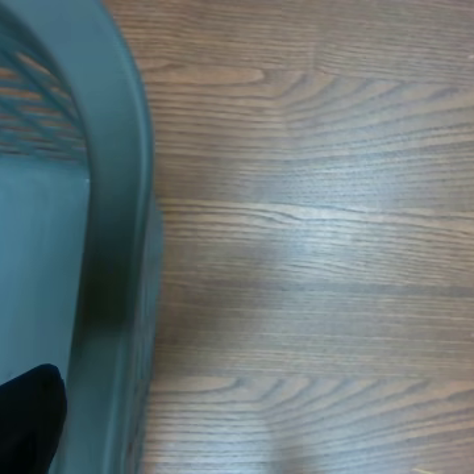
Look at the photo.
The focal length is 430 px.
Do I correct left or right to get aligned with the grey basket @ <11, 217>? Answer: left
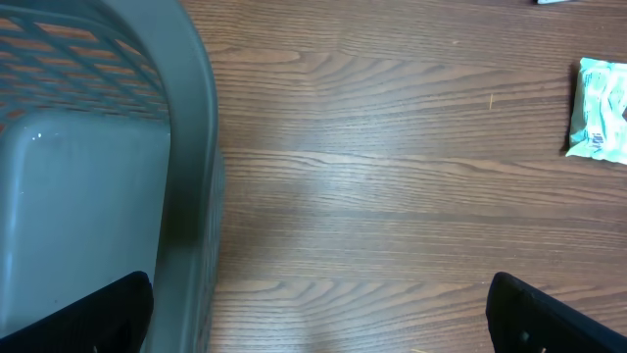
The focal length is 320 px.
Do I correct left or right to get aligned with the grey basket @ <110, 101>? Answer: left
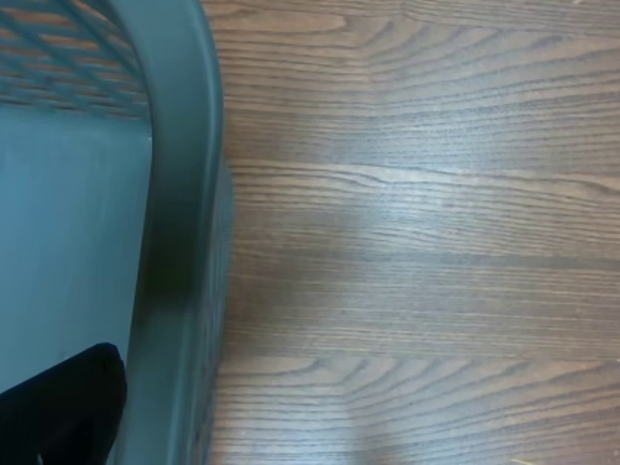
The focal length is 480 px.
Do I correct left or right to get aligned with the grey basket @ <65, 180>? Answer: left
